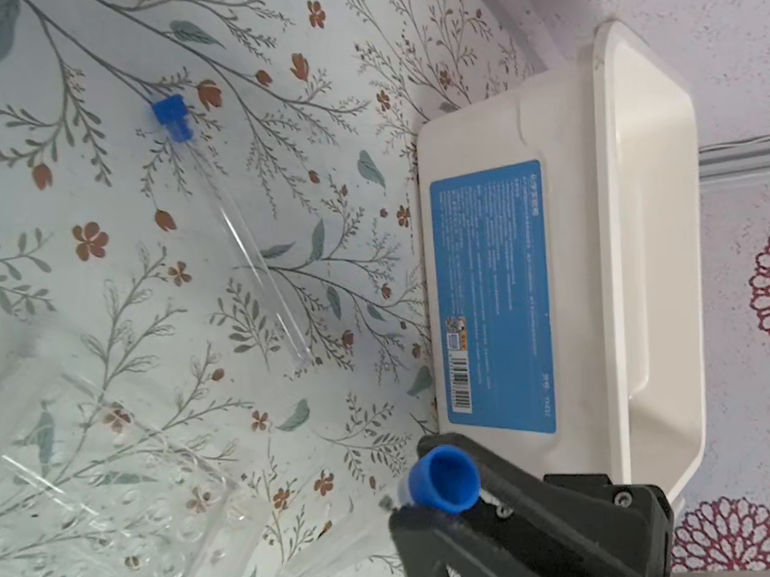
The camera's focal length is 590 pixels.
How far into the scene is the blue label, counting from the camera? Roughly 43.8 cm.
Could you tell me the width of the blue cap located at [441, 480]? It measures about 1.8 cm.
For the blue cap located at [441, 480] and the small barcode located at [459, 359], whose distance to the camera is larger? Looks like the small barcode.
